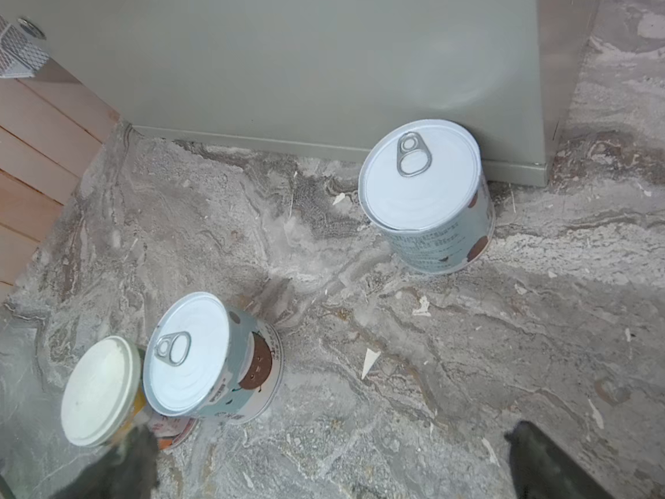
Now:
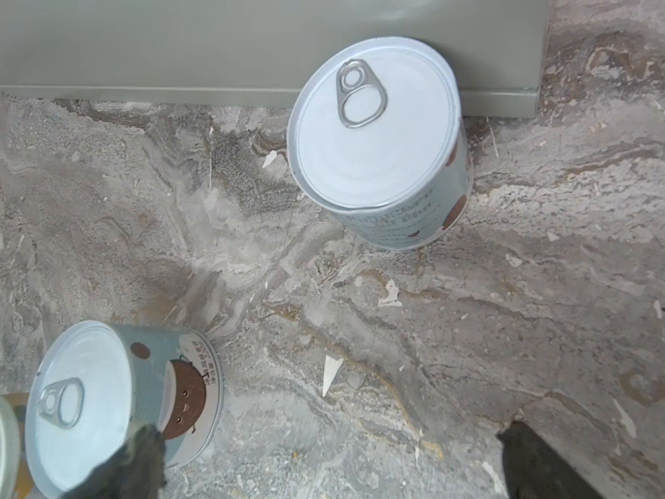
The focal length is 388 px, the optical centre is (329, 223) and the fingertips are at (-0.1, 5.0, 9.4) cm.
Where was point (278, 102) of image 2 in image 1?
[349, 157]
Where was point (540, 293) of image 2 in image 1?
[538, 315]
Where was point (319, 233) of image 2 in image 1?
[371, 256]
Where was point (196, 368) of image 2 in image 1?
[267, 344]
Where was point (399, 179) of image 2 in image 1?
[435, 212]
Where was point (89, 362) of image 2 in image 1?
[196, 321]
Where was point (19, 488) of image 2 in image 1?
[135, 405]
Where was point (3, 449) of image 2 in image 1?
[130, 372]
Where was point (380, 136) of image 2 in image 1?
[424, 183]
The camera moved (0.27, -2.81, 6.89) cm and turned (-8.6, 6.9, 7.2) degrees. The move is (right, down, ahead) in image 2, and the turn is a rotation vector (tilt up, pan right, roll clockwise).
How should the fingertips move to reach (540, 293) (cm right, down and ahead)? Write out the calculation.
In image 1: (538, 315)
Lens distortion: small
Without the rotation = (538, 315) rotated by (8.6, -6.9, -7.2) degrees = (483, 230)
Disparity in y = 230 - 293 = -63 px
Pixels from centre = 230 - 223 = 7 px
Depth = (focal length * move down - pixels from centre * move ahead) / disparity = (388 * (-2.81) - 7 * 6.89) / (-63) = (-1090.28 - 48.23) / (-63) = -1138.51 / (-63) = 18.1 cm
Right of the camera ≈ 9.9 cm
Down from the camera ≈ 3.0 cm
Offset = (right, down, depth) - fingertips = (9.9, 3.0, 18.1) - (-0.1, 5.0, 9.4) = (10.0, -2.0, 8.7) cm
Between the fingers? no
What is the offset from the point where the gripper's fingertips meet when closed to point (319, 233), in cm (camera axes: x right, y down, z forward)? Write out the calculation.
In image 1: (371, 256)
Lens distortion: small
Without the rotation = (371, 256) rotated by (8.6, -6.9, -7.2) degrees = (324, 195)
Disparity in y = 195 - 233 = -38 px
Pixels from centre = 195 - 223 = -28 px
Depth = (focal length * move down - pixels from centre * move ahead) / disparity = (388 * (-2.81) - (-28) * 6.89) / (-38) = (-1090.28 - (-192.92)) / (-38) = -897.36 / (-38) = 23.6 cm
Right of the camera = (x - centre x) * depth / focal length = (319 - 329) * 23.6 / 388 = -0.6 cm
Down from the camera = (y - centre y) * depth / focal length = (233 - 223) * 23.6 / 388 = 0.6 cm
Offset = (right, down, depth) - fingertips = (-0.6, 0.6, 23.6) - (-0.1, 5.0, 9.4) = (-0.5, -4.4, 14.2) cm
Between the fingers? no
